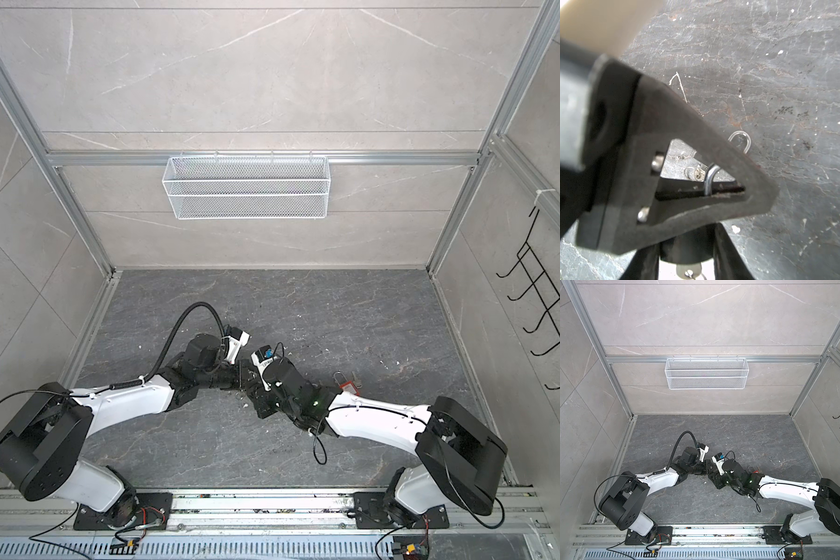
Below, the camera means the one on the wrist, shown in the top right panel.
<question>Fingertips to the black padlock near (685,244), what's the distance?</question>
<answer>Close to 0.016 m.</answer>
